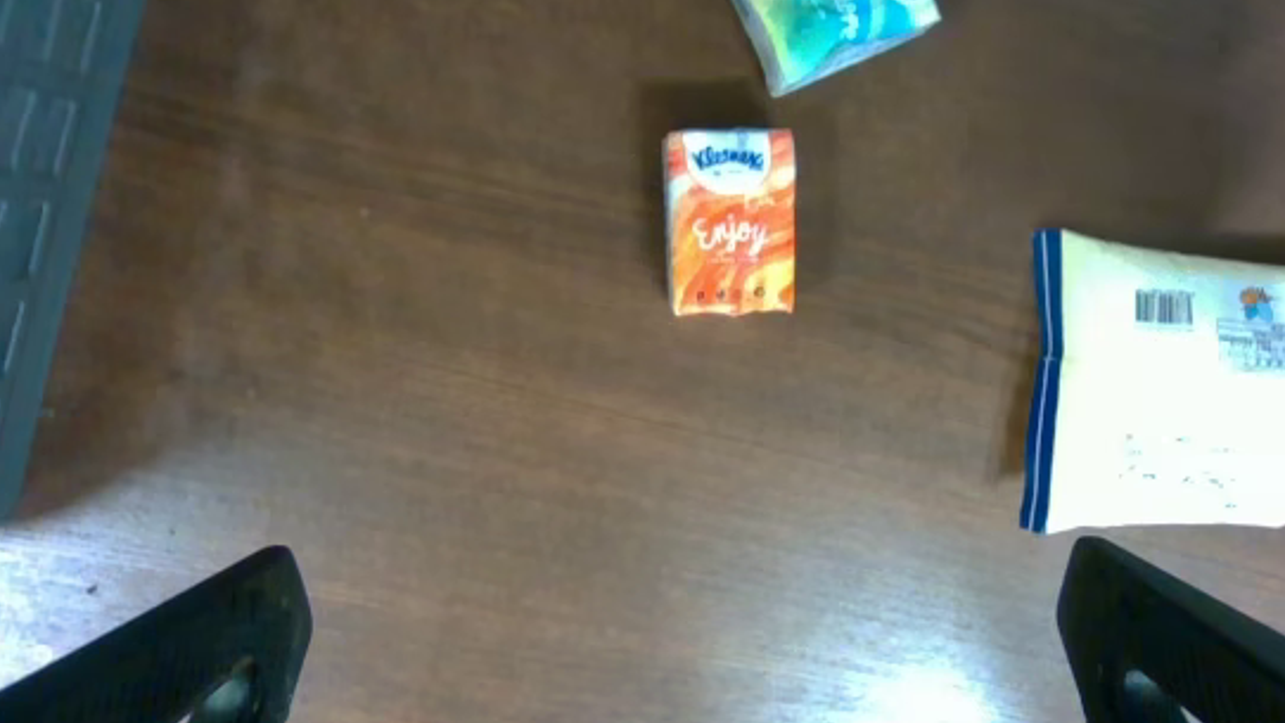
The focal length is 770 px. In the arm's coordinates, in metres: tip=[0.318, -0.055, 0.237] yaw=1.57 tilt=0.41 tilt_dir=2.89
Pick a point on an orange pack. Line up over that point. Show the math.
Orange pack: pixel (731, 174)
Going straight down, the gripper lands at: (626, 358)
Offset right in the image ≈ 0.040 m
Offset up in the image ≈ 0.078 m
Image right, in the arm's axes = (cos(yaw), sin(yaw)) = (cos(1.57), sin(1.57)) = (0.001, 1.000)
Image up, in the arm's axes = (-sin(yaw), cos(yaw)) = (-1.000, 0.001)
Move = offset right * image right + offset up * image up = 0.040 * (0.001, 1.000) + 0.078 * (-1.000, 0.001) = (-0.078, 0.040) m
Target = tip + move = (0.318, -0.055) + (-0.078, 0.040) = (0.240, -0.015) m
Distance to move = sqrt((-0.078)^2 + 0.040^2) = 0.088 m
Lined up already (within 0.02 m)? 0.088 >= 0.02, so no
